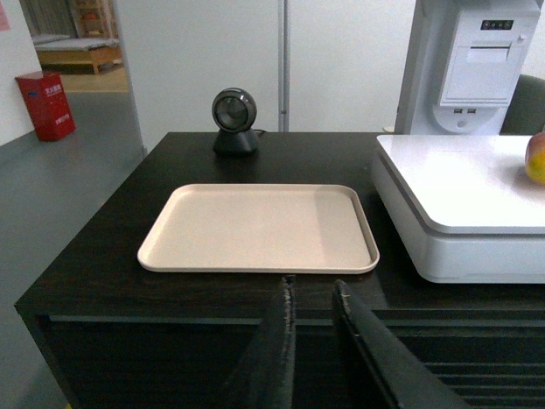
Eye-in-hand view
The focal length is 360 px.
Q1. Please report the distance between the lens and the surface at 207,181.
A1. Approximately 25.6 inches.

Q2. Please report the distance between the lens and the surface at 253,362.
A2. Approximately 2.8 inches.

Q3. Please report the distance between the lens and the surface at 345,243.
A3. Approximately 18.5 inches.

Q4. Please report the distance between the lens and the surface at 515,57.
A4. Approximately 22.2 inches.

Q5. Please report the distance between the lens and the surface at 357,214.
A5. Approximately 20.9 inches.

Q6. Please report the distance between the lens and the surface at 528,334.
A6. Approximately 14.9 inches.

